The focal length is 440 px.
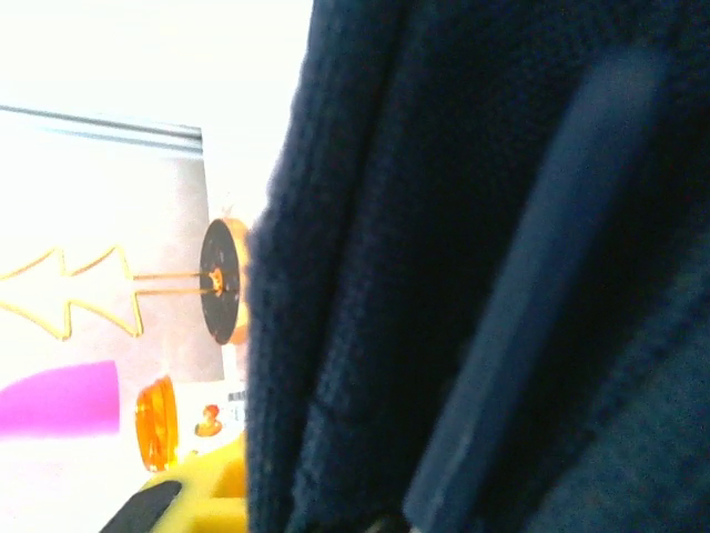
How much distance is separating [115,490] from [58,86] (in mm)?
511

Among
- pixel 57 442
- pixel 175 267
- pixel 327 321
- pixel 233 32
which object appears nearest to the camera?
pixel 327 321

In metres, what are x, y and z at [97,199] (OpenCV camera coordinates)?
(-0.364, -0.100, 0.613)

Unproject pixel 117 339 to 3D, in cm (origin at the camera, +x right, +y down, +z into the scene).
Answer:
(-31.8, 9.2, 57.9)

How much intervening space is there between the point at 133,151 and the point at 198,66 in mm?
193

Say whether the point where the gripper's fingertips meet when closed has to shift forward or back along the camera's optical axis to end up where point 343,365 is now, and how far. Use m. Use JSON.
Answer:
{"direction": "back", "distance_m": 0.039}

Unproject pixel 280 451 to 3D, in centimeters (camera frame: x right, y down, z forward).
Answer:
(-1.0, 2.3, 5.6)

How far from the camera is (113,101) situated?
594 mm

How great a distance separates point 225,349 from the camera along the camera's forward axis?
0.576 metres

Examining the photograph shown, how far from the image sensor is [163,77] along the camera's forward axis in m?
0.557

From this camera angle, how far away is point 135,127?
644mm

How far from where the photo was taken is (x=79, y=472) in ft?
1.713

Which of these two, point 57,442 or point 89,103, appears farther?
point 89,103

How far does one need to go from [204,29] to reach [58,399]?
1.341 ft

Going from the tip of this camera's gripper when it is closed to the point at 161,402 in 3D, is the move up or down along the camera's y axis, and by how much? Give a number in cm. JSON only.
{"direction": "down", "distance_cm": 9.6}

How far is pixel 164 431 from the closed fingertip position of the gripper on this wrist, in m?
0.405

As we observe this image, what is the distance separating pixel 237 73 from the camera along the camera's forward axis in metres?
0.520

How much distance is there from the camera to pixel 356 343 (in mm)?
54

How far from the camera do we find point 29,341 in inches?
20.70

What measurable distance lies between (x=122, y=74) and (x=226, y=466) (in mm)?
612

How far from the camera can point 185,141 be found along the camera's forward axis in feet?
2.248

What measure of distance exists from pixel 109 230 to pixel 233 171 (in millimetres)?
221

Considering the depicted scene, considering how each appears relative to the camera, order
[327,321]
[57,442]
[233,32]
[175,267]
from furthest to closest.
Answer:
[175,267] > [233,32] > [57,442] > [327,321]

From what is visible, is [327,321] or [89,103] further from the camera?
[89,103]

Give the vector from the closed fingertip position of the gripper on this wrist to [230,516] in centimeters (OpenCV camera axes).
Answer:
(-1.7, -0.3, -3.6)

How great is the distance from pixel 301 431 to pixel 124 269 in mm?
505

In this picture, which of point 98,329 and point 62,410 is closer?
point 62,410
